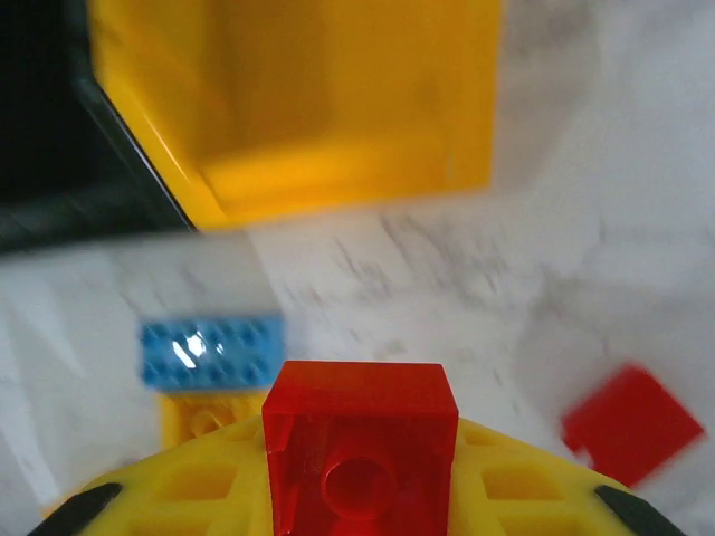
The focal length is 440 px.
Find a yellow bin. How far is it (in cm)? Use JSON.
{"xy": [336, 101], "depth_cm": 20.2}
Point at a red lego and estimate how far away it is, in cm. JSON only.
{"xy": [360, 448], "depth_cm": 7.0}
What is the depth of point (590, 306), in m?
0.184
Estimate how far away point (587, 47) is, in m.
0.187
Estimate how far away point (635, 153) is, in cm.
18.3
